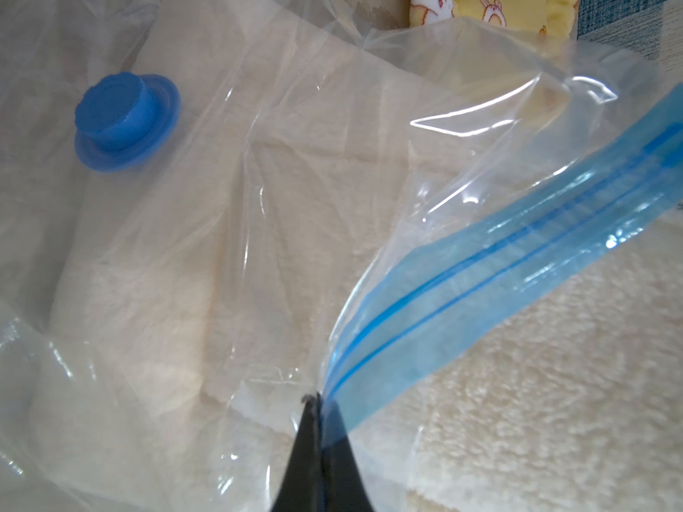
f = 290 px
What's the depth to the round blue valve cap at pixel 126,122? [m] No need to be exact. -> About 0.15 metres
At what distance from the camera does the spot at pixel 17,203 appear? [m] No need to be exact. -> About 0.14 metres
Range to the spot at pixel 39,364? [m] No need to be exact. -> About 0.15 metres
